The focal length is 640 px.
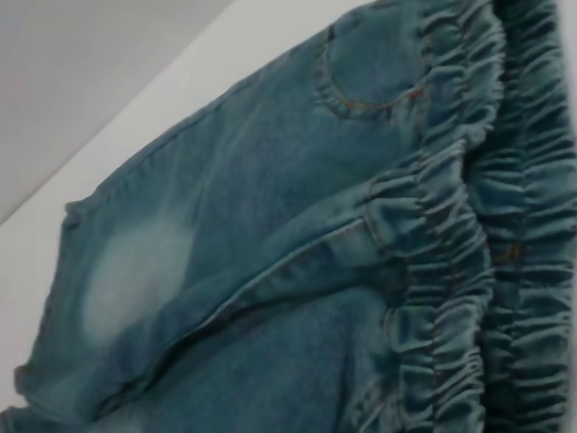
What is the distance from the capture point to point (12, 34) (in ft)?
1.769

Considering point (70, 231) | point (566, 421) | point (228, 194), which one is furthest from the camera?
point (70, 231)

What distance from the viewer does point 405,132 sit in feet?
0.908

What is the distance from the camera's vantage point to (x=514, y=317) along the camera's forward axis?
216 mm

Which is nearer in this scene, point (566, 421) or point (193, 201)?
point (566, 421)

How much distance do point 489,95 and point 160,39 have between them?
367 millimetres

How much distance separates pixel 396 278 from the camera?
249 mm

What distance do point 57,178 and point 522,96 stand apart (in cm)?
57.0

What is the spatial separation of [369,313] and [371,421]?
0.136ft

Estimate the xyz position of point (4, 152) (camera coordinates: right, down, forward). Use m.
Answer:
(-0.302, -0.069, 0.694)

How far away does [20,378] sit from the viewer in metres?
0.551

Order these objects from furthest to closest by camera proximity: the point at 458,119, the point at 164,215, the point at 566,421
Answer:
the point at 164,215
the point at 458,119
the point at 566,421

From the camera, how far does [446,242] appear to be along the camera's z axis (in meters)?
0.231

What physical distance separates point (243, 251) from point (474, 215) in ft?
0.497

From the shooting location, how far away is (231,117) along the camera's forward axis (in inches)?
16.25

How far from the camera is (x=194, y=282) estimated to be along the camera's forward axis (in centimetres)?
37.7

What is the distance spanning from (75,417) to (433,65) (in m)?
0.320

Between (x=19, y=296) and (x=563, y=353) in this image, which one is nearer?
(x=563, y=353)

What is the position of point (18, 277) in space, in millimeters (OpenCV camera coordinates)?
(-286, 65, 691)

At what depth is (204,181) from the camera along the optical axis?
16.36 inches

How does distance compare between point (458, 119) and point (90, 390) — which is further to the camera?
point (90, 390)

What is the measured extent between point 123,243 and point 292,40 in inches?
7.87

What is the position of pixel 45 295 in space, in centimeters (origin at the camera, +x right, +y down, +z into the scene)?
(-22.5, 7.4, 60.4)
